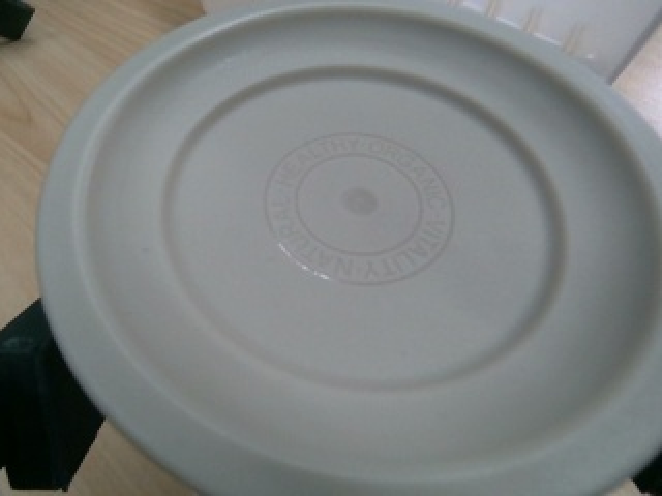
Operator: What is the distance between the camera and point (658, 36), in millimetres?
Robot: Approx. 301mm.
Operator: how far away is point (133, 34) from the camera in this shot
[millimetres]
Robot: Approx. 258mm.
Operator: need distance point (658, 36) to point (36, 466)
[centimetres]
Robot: Approx. 38.2cm.
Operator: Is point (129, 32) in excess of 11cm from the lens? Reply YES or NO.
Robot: YES.
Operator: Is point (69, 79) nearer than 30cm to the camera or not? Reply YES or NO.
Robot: YES.
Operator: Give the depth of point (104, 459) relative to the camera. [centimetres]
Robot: Approx. 12.9cm.
